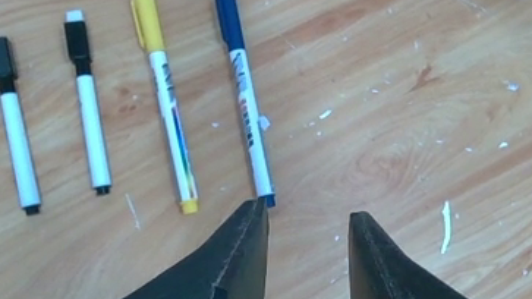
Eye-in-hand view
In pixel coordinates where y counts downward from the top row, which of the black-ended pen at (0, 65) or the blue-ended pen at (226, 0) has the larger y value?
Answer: the black-ended pen
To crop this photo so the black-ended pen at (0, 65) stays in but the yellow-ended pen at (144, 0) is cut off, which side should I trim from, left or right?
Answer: right
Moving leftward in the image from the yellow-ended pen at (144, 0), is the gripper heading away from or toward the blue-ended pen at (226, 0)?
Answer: away from
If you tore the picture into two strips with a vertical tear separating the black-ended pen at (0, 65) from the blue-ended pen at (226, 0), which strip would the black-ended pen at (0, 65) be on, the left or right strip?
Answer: left
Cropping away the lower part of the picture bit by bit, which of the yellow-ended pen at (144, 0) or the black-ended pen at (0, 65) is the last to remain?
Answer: the yellow-ended pen
